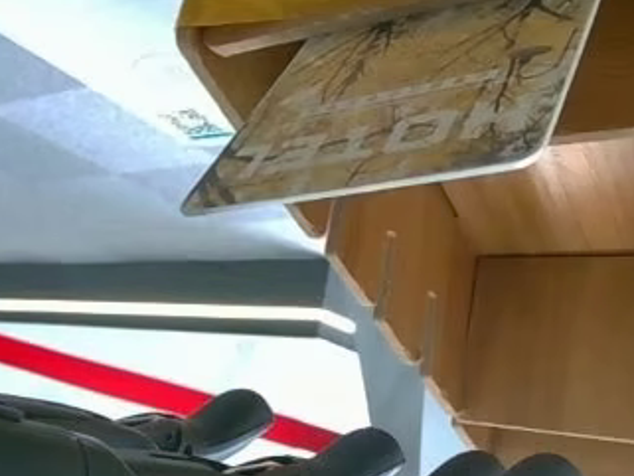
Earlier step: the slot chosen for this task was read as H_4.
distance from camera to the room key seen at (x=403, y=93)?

4.8in.

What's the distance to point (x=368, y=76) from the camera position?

5.1in.

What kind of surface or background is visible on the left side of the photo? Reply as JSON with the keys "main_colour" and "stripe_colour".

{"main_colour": "white", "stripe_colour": "red"}

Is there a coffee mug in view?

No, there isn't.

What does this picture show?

A card printed with bare trees and large lettering sticks out of a slotted wooden holder, with dark gripper fingers along the bottom edge.

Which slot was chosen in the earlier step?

The chosen slot was H_4.

